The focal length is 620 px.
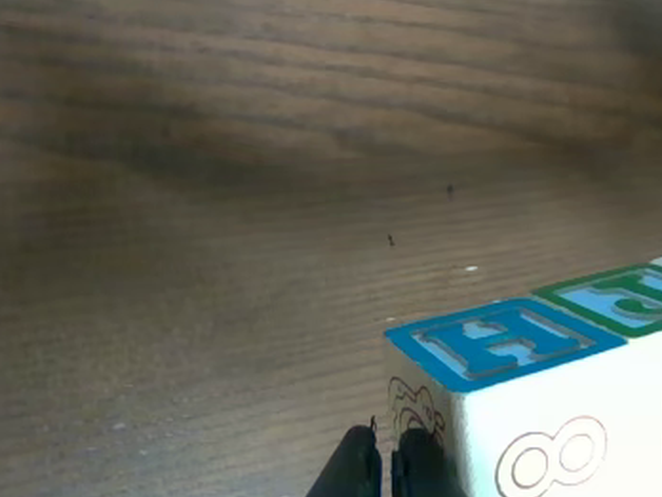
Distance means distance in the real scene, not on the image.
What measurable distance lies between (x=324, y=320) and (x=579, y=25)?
220 mm

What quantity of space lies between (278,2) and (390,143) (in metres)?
0.074

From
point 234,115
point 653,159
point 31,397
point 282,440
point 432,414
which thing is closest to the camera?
point 432,414

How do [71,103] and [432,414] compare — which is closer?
[432,414]

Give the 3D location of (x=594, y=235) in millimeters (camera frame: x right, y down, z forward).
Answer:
(128, -6, 289)

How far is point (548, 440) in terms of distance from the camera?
0.084 meters

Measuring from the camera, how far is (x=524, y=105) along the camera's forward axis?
0.962ft

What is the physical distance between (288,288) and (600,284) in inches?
5.33

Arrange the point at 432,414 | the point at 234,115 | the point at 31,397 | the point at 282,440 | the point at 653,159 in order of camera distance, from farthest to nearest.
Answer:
the point at 653,159
the point at 234,115
the point at 282,440
the point at 31,397
the point at 432,414

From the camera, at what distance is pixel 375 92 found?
0.265 metres

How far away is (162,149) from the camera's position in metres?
0.226

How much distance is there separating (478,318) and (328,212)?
145 millimetres

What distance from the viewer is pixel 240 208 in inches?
9.11

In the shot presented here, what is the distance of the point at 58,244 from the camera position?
20.7 centimetres

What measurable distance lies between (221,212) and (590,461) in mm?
167

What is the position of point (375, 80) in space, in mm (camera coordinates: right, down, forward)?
(20, -72, 266)

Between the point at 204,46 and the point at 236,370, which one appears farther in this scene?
the point at 204,46

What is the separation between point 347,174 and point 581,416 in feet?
0.577

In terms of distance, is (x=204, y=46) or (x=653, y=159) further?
(x=653, y=159)

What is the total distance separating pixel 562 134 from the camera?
0.975 ft

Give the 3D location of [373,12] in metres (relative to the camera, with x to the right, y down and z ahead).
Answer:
(0.020, -0.106, 0.274)

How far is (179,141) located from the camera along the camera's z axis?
22.9cm

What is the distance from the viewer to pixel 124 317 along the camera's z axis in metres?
0.209
